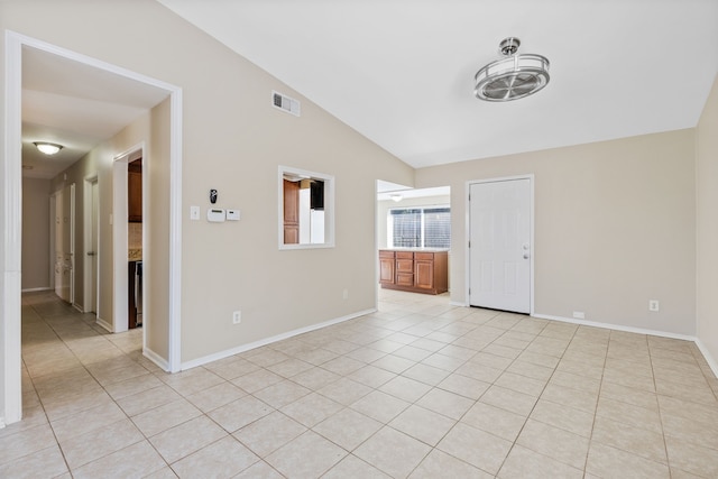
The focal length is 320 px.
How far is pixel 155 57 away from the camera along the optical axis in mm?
2723

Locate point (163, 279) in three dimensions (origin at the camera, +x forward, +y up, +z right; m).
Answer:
(3.02, -0.38, -1.83)

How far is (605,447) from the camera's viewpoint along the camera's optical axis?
1.87m

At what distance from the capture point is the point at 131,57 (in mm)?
2576

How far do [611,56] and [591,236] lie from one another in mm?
2296

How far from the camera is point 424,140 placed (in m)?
4.83

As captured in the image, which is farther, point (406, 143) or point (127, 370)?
point (406, 143)

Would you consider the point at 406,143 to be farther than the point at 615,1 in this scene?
Yes

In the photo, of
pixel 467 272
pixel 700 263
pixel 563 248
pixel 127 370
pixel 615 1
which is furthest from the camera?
pixel 467 272

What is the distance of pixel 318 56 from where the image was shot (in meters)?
3.23

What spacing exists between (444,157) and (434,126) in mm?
1083

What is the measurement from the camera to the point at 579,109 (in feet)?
11.9

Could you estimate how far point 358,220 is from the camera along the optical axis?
4816 millimetres

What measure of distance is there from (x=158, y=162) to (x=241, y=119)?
0.90m

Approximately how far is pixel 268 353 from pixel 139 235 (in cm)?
250

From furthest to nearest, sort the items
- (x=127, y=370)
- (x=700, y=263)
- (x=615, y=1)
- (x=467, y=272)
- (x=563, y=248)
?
(x=467, y=272) → (x=563, y=248) → (x=700, y=263) → (x=127, y=370) → (x=615, y=1)

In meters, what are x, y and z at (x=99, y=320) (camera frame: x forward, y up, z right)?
(4.47, -1.12, -3.59)

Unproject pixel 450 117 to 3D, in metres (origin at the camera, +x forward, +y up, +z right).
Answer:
(4.09, 1.54, 1.15)

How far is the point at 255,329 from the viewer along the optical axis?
3482mm

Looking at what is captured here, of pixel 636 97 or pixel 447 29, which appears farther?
pixel 636 97

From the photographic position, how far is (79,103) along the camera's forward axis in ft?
9.96

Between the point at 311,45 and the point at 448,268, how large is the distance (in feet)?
17.1

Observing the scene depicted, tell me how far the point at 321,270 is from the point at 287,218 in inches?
63.3
